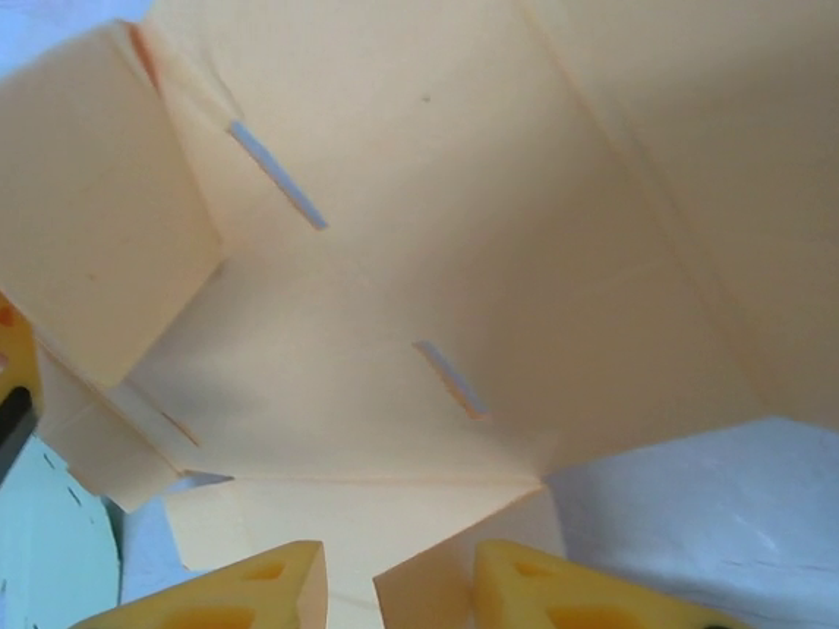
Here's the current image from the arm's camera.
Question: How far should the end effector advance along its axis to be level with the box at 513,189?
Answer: about 6.5 cm

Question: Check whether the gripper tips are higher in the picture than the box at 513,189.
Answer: no

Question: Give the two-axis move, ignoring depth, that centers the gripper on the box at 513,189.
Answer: right by 2.6 cm, up by 4.8 cm

